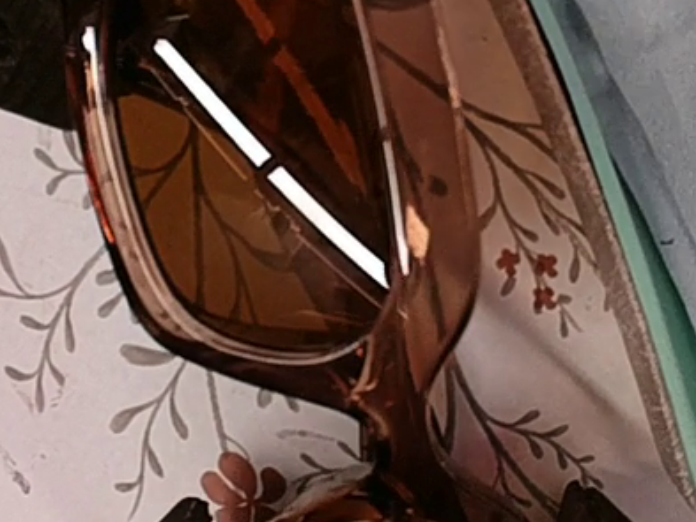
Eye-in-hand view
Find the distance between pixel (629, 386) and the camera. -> About 9 centimetres
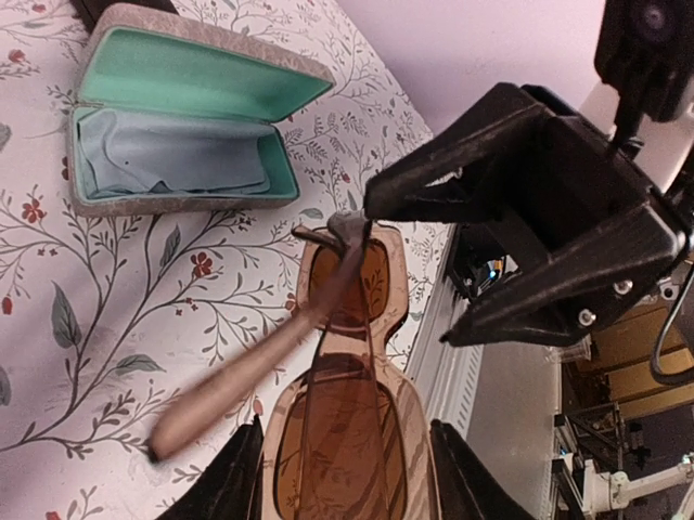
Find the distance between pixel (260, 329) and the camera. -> About 22 centimetres
